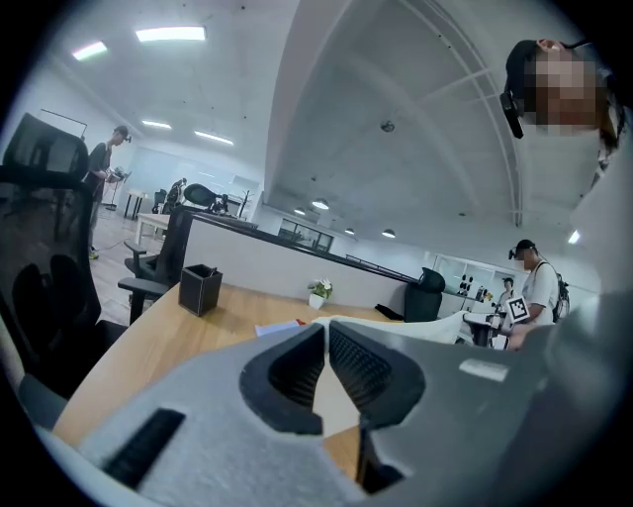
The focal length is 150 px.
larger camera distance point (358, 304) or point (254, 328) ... point (358, 304)
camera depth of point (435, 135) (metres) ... 1.90
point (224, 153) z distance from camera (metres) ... 3.75
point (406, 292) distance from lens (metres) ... 0.97
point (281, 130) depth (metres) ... 1.46
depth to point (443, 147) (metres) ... 2.05
